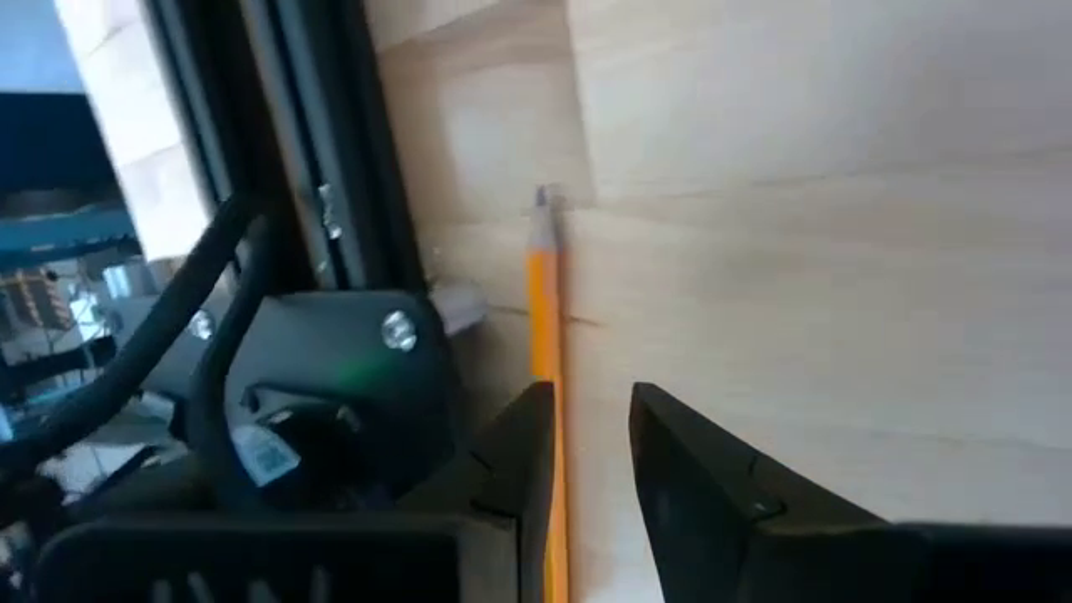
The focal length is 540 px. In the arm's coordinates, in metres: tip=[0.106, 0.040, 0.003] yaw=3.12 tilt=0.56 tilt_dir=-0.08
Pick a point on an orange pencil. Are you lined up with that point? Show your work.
Orange pencil: at (545, 310)
Going straight down, the gripper lands at: (636, 361)
Offset right in the picture ≈ -0.022 m
Offset up in the picture ≈ 0.010 m
Picture right, in the arm's axes = (cos(yaw), sin(yaw)) = (cos(3.12), sin(3.12)) = (-1.000, 0.022)
Picture up, in the arm's axes = (-sin(yaw), cos(yaw)) = (-0.022, -1.000)
Move = offset right × picture right + offset up × picture up = -0.022 × (-1.000, 0.022) + 0.010 × (-0.022, -1.000) = (0.022, -0.010) m
New position = tip + move = (0.106, 0.040) + (0.022, -0.010) = (0.128, 0.030) m
Length of the move = √(0.022² + (-0.010)²) = 0.024 m
Lined up (within 0.02 m)? 0.024 ≥ 0.02, so no
